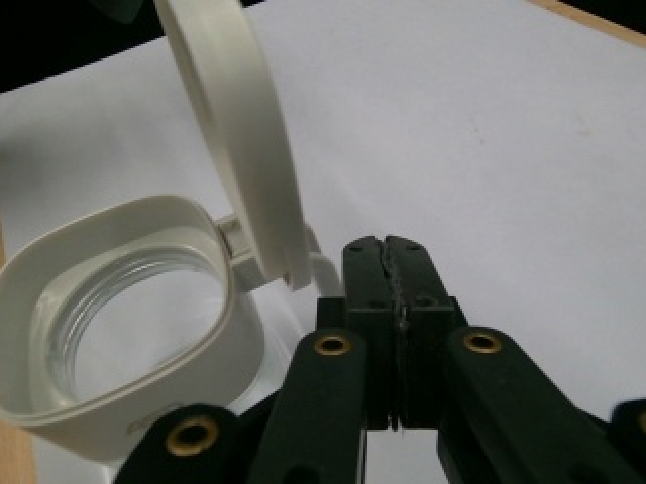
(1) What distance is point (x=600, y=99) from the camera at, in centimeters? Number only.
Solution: 31.4
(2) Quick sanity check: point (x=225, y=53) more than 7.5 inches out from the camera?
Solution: no
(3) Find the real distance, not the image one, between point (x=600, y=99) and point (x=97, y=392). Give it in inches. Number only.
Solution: 14.9
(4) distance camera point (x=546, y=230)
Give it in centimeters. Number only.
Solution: 25.1
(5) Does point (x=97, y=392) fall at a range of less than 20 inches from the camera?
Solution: yes
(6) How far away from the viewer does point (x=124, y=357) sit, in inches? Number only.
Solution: 9.4
